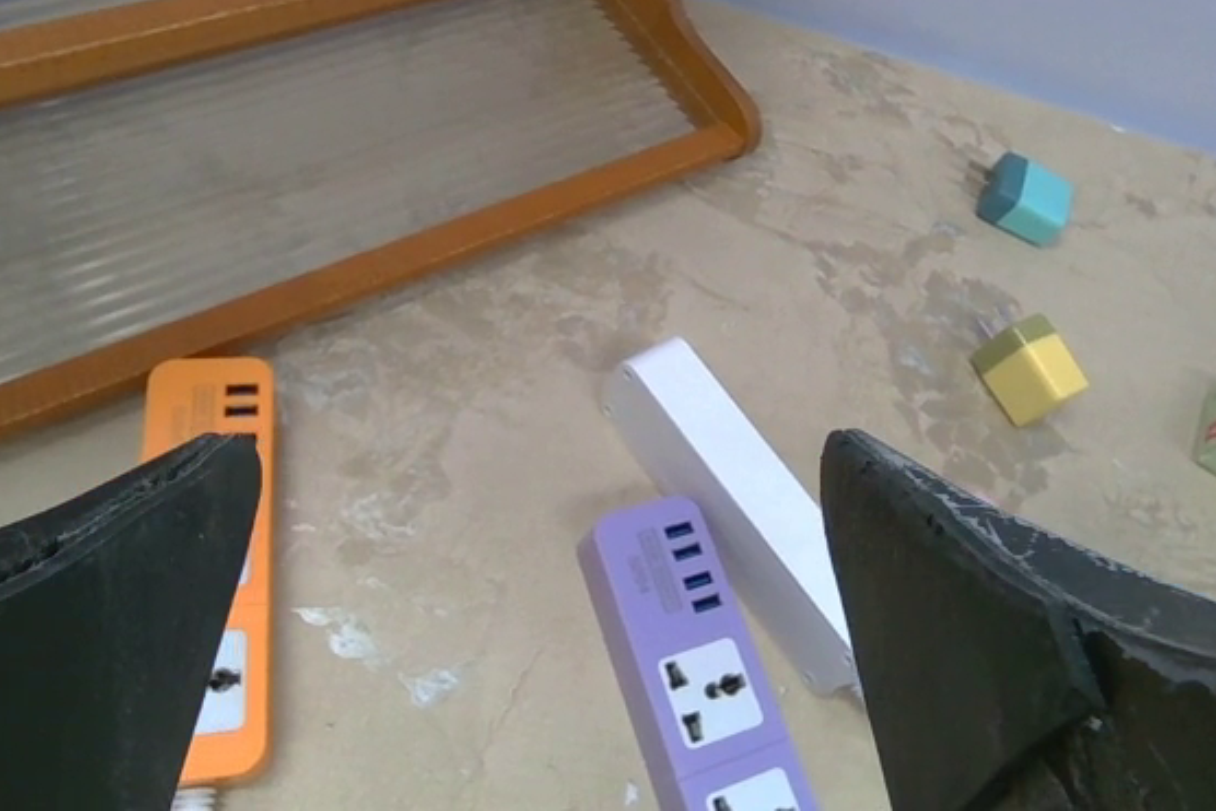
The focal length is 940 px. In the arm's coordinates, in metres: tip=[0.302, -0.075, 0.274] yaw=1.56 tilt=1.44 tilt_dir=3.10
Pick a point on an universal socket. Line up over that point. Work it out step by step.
Universal socket: pixel (703, 451)
Going straight down, the gripper lands at: (413, 741)
Gap right in the image ≈ 0.105 m
Gap up in the image ≈ 0.106 m
Image right, in the arm's axes = (cos(yaw), sin(yaw)) = (cos(1.56), sin(1.56)) = (0.011, 1.000)
Image up, in the arm's axes = (-sin(yaw), cos(yaw)) = (-1.000, 0.011)
Move = gap right × image right + gap up × image up = 0.105 × (0.011, 1.000) + 0.106 × (-1.000, 0.011) = (-0.105, 0.106) m
Goal = tip + move = (0.302, -0.075) + (-0.105, 0.106) = (0.197, 0.031) m
Length of the move = √((-0.105)² + 0.106²) = 0.149 m
Lined up already (within 0.02 m)? 0.149 ≥ 0.02, so no
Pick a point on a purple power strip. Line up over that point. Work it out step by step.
Purple power strip: pixel (683, 656)
Going straight down, the gripper lands at: (413, 741)
Gap right in the image ≈ 0.099 m
Gap up in the image ≈ 0.029 m
Image right, in the arm's axes = (cos(yaw), sin(yaw)) = (cos(1.56), sin(1.56)) = (0.011, 1.000)
Image up, in the arm's axes = (-sin(yaw), cos(yaw)) = (-1.000, 0.011)
Move = gap right × image right + gap up × image up = 0.099 × (0.011, 1.000) + 0.029 × (-1.000, 0.011) = (-0.028, 0.099) m
Goal = tip + move = (0.302, -0.075) + (-0.028, 0.099) = (0.274, 0.024) m
Length of the move = √((-0.028)² + 0.099²) = 0.103 m
Lined up already (within 0.02 m)? 0.103 ≥ 0.02, so no
